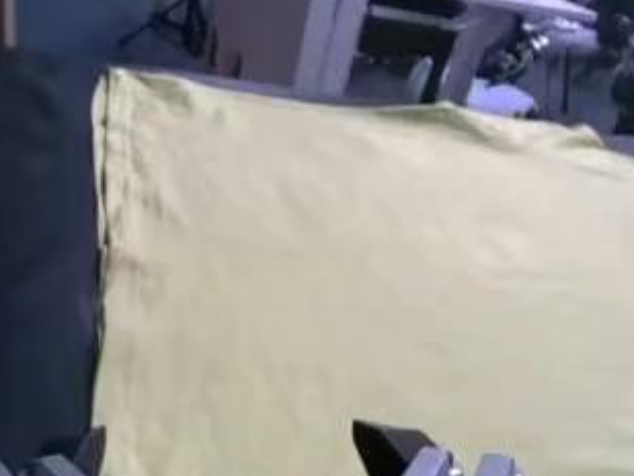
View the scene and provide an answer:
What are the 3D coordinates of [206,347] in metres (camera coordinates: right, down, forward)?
(-0.055, 0.054, 0.324)

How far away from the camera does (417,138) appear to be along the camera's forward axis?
25.46 inches

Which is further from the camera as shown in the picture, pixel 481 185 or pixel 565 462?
pixel 481 185

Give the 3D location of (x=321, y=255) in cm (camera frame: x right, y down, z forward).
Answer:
(0.1, 1.1, 42.6)

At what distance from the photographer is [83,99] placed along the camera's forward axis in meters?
0.543

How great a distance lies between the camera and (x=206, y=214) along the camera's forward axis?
432mm

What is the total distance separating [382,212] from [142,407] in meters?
0.265

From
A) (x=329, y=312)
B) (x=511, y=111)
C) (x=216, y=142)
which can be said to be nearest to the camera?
(x=329, y=312)

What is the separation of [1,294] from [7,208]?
0.085 m

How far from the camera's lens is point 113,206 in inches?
16.09

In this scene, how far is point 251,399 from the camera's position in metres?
0.303

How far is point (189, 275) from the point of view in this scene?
37.0 centimetres

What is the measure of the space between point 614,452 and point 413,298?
0.128 metres

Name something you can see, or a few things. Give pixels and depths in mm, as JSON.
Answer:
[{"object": "T-shirt", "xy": [452, 292], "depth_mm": 428}]

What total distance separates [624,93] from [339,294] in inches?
85.55

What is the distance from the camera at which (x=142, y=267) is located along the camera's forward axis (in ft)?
1.192

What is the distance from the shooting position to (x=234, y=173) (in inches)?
19.33
